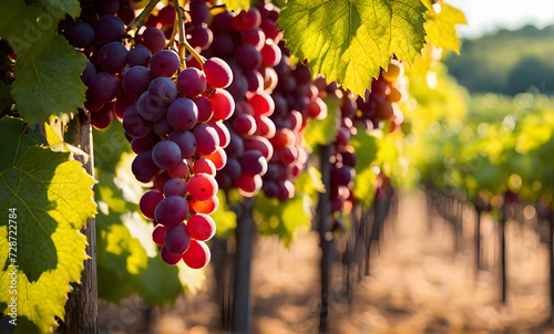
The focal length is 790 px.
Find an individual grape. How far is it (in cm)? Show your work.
Location: (172, 210)
Edges: (156, 220), (186, 201)
Span in the image = sqrt((186 - 156)**2 + (220 - 201)**2) = 36 px
Real span ~ 2.3 cm
Depth = focal length * real span / span in the image = 790 * 2.3 / 36 = 50.5 cm
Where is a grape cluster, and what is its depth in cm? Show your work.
Location: (178, 149)
Edges: (174, 52), (187, 264)
Span in the image = sqrt((187 - 174)**2 + (264 - 52)**2) = 212 px
Real span ~ 14.1 cm
Depth = focal length * real span / span in the image = 790 * 14.1 / 212 = 52.5 cm
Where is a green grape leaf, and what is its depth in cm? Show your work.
Location: (49, 82)
Edges: (31, 123), (67, 41)
Span in the image = sqrt((67 - 31)**2 + (123 - 41)**2) = 90 px
Real span ~ 5.7 cm
Depth = focal length * real span / span in the image = 790 * 5.7 / 90 = 50.0 cm
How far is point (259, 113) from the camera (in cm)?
67.3
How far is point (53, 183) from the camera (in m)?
0.502
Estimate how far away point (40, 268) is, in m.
0.490
